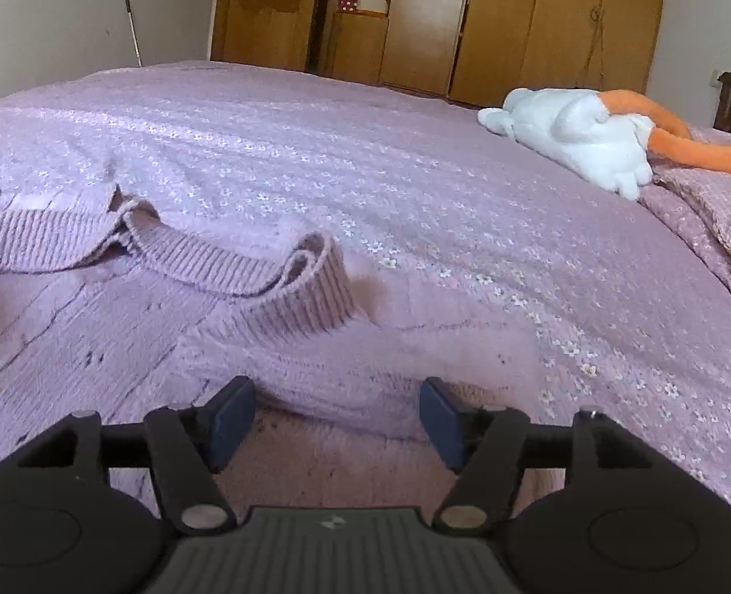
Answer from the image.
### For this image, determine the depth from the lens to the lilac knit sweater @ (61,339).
It's roughly 159 millimeters from the lens.

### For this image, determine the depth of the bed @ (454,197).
It's roughly 464 millimeters from the lens.

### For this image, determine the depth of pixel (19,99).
It's roughly 602 millimeters from the lens.

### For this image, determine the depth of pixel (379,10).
It's roughly 2269 millimeters from the lens.

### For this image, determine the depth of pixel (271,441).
It's roughly 144 millimeters from the lens.

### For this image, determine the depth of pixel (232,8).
It's roughly 2695 millimeters from the lens.

